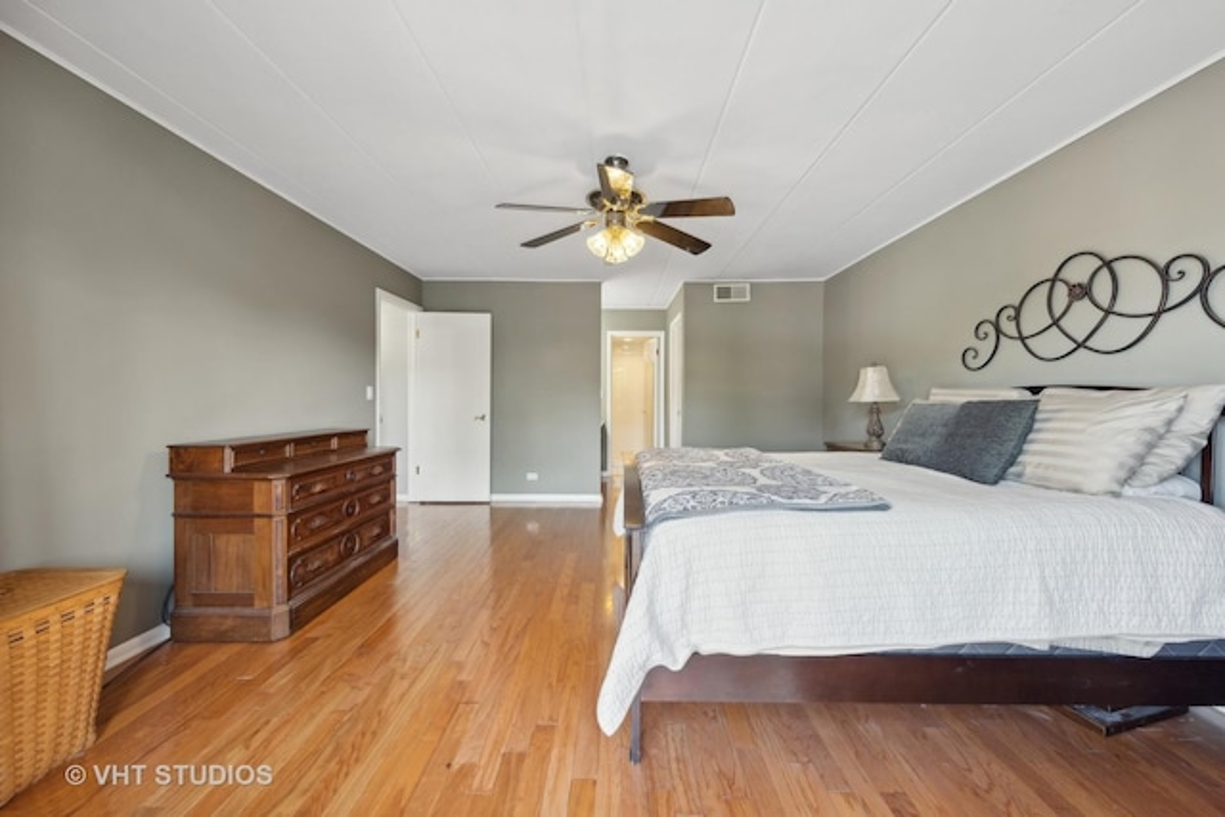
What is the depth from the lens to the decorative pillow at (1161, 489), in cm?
160.9
